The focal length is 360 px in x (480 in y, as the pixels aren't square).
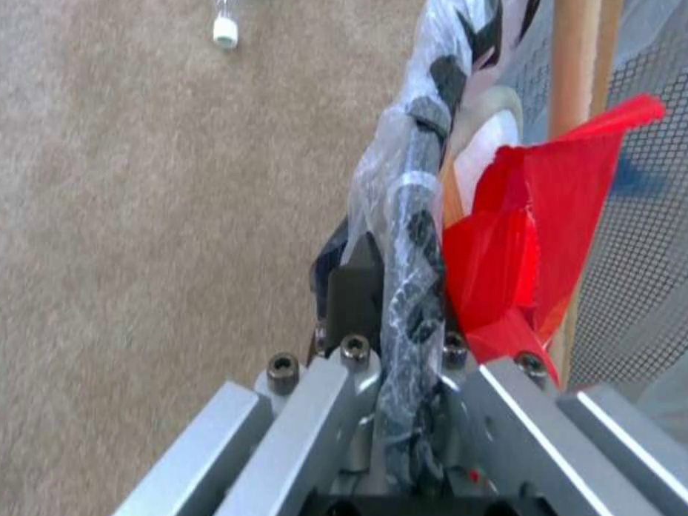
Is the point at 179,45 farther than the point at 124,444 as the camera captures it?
Yes

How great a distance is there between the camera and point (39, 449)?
1.124 feet

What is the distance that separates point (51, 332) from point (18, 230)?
0.103 m

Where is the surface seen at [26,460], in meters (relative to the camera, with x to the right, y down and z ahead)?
(-0.301, 0.144, 0.338)

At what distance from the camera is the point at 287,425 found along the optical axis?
0.076 metres

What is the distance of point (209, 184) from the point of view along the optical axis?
0.453 m

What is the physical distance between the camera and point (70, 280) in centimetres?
39.2

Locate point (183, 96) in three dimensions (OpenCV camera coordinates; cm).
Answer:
(-21.5, -16.2, 48.3)

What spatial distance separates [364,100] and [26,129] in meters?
0.430

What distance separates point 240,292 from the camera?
0.421 meters

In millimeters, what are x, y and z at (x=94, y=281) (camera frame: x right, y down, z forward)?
(-276, 20, 396)

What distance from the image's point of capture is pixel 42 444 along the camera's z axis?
344 millimetres

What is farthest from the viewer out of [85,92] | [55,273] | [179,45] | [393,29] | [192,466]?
[393,29]

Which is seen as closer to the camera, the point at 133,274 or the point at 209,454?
the point at 209,454

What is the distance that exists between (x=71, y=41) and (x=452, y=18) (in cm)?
56.1

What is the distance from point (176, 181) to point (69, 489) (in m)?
0.266

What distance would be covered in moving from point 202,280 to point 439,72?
36.2cm

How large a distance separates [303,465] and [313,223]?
398mm

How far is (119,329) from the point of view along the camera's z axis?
1.268 ft

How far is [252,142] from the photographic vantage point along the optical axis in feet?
1.572

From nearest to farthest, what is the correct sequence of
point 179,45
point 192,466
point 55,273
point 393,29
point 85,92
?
point 192,466 < point 55,273 < point 85,92 < point 179,45 < point 393,29

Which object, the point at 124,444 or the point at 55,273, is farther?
the point at 55,273

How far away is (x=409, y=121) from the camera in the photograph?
0.383 ft
